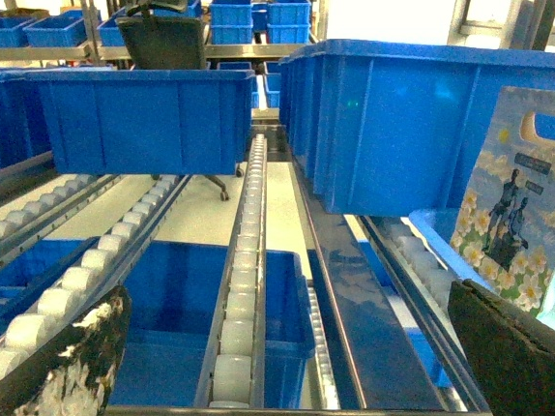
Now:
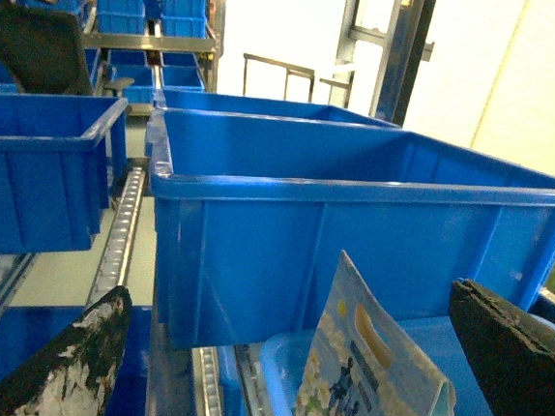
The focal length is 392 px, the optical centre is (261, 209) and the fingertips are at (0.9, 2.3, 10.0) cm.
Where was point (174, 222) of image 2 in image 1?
[339, 80]
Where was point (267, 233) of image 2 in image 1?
[421, 96]
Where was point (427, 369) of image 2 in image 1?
out of view
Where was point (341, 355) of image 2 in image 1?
[504, 175]
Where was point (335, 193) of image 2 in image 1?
[488, 57]
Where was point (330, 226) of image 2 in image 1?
[481, 93]
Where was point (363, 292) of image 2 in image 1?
[531, 99]
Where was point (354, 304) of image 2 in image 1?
[519, 119]
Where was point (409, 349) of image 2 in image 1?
out of view
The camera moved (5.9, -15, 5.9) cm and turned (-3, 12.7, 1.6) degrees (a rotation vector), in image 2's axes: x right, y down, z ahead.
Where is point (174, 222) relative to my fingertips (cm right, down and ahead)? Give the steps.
In image 1: (339, 80)
Lens distortion: small
Without the rotation = (339, 80) rotated by (3, -12.7, -1.6) degrees = (248, 58)
Parallax in y = 58 − 222 = -164 px
Pixels from centre = 58 − 209 = -151 px
Depth = (focal length × move down − pixels from centre × move ahead) / parallax = (392 × (-15) − (-151) × 5.9) / (-164) = (-5880 − (-890.9)) / (-164) = -4989.1 / (-164) = 30.4 cm
Right of the camera = (x − centre x) × depth / focal length = (174 − 261) × 30.4 / 392 = -6.7 cm
Down from the camera = (y − centre y) × depth / focal length = (222 − 209) × 30.4 / 392 = 1.0 cm
From the fingertips = (right, down, depth) − fingertips = (-6.7, 1.0, 30.4) − (0.9, 2.3, 10.0) = (-7.6, -1.3, 20.4) cm
Between the fingers? no
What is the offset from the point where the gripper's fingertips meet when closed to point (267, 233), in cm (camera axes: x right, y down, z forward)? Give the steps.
In image 1: (421, 96)
Lens distortion: small
Without the rotation = (421, 96) rotated by (3, -12.7, -1.6) degrees = (325, 78)
Parallax in y = 78 − 233 = -155 px
Pixels from centre = 78 − 209 = -131 px
Depth = (focal length × move down − pixels from centre × move ahead) / parallax = (392 × (-15) − (-131) × 5.9) / (-155) = (-5880 − (-772.9)) / (-155) = -5107.1 / (-155) = 32.9 cm
Right of the camera = (x − centre x) × depth / focal length = (267 − 261) × 32.9 / 392 = 0.5 cm
Down from the camera = (y − centre y) × depth / focal length = (233 − 209) × 32.9 / 392 = 2.0 cm
From the fingertips = (right, down, depth) − fingertips = (0.5, 2.0, 32.9) − (0.9, 2.3, 10.0) = (-0.4, -0.3, 22.9) cm
Between the fingers? no
